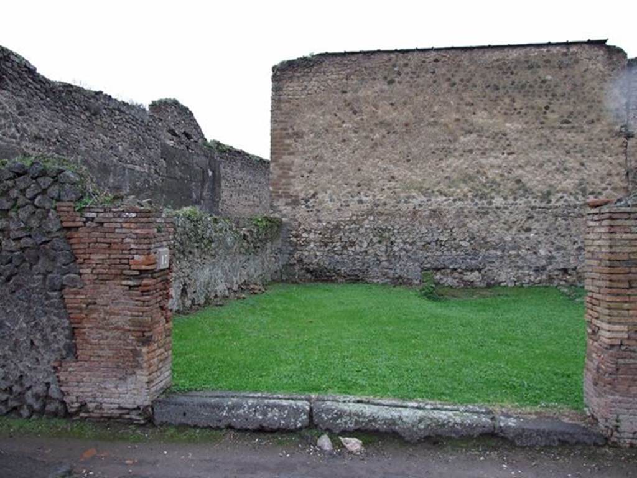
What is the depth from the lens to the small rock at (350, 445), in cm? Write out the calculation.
Edges: (339, 437), (363, 450)
Real size across the line of sight ~ 20.8 cm
Size in the image = sqrt((363 - 339)**2 + (450 - 437)**2) = 27 px
Focal length ~ 540 px
Depth = focal length * real size / size in the image = 540 * 20.8 / 27 = 416.0 cm
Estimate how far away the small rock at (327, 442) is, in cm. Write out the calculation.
Edges: (316, 447), (336, 447)
Real size across the line of sight ~ 14.4 cm
Size in the image = 336 - 316 = 20 px
Depth = focal length * real size / size in the image = 540 * 14.4 / 20 = 388.8 cm
